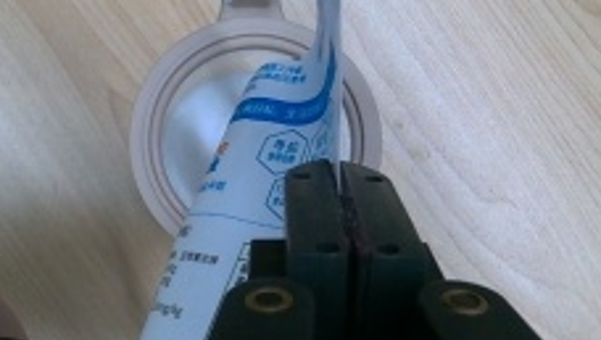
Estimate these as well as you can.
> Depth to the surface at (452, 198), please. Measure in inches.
11.1 inches
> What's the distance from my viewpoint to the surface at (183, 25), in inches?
10.7 inches
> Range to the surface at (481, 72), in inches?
11.3 inches
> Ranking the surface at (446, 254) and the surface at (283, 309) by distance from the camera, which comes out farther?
the surface at (446, 254)
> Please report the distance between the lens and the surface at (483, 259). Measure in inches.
11.1 inches
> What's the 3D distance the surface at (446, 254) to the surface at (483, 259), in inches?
0.7 inches
